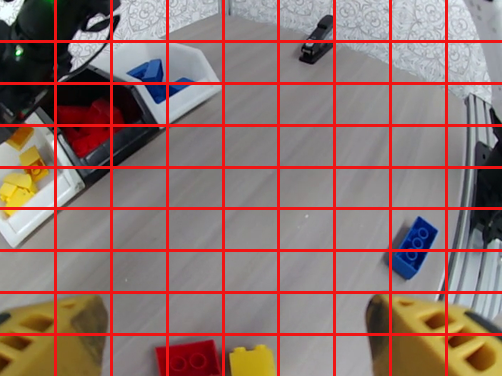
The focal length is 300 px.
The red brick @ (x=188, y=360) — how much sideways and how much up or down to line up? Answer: 0.036 m to the left; 0.137 m down
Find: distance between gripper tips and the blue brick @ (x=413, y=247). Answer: 0.244 m
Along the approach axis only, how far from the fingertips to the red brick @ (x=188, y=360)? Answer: 0.048 m
